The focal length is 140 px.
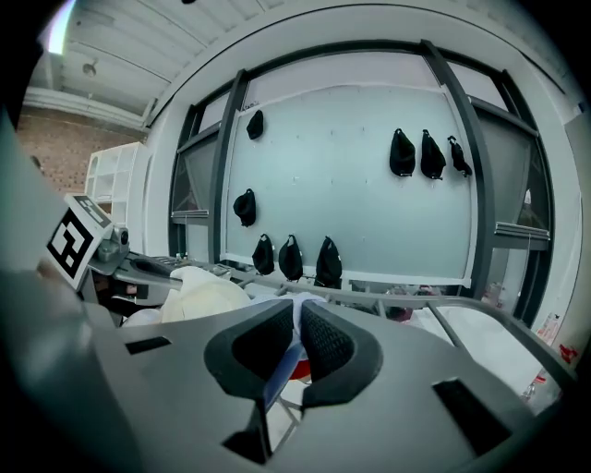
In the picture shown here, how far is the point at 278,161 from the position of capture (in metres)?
0.845

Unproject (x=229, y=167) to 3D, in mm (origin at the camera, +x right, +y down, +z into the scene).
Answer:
(-533, -508, 1001)

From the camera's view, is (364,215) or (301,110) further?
(301,110)

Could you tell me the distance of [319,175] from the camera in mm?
750

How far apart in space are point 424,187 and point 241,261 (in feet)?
4.019

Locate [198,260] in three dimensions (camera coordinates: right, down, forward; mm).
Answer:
(-1148, 336, 1429)

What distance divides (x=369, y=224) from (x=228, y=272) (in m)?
0.659

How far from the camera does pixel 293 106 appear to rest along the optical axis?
0.792 m

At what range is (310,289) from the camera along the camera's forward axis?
0.305 meters

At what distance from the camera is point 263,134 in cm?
88.5

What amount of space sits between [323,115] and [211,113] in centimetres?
153.4

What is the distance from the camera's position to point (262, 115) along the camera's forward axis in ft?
2.858

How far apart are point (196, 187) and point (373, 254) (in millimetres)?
1697

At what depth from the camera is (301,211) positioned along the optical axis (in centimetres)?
79.8

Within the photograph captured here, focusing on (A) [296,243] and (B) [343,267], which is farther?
(A) [296,243]

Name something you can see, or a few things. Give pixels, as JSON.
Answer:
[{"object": "light blue cloth", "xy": [287, 356]}]

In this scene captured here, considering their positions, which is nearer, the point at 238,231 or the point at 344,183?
the point at 344,183

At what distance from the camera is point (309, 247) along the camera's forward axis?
2.584 feet
